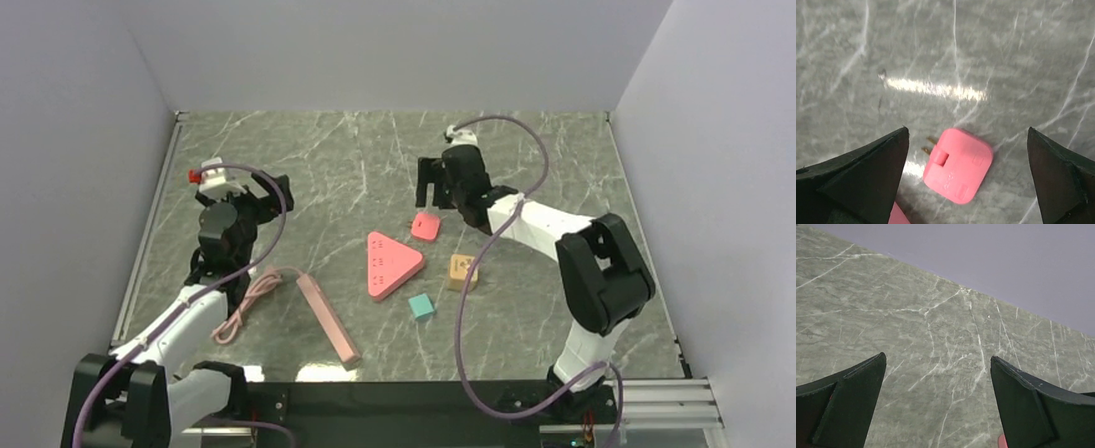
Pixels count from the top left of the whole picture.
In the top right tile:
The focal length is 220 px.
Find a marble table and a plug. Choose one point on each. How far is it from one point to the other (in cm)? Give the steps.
Marble table: pixel (1026, 47), depth ≈ 21.9 cm
Plug: pixel (958, 165), depth ≈ 21.2 cm
Difference in the image plane ≈ 13.5 cm
Depth difference = 21.9 − 21.2 = 0.7 cm
Total distance = √(difference in the image plane² + depth difference²) = √(13.5² + 0.7²) = 13.5 cm
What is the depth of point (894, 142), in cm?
12.4
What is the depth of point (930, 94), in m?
0.24
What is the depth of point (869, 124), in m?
0.25
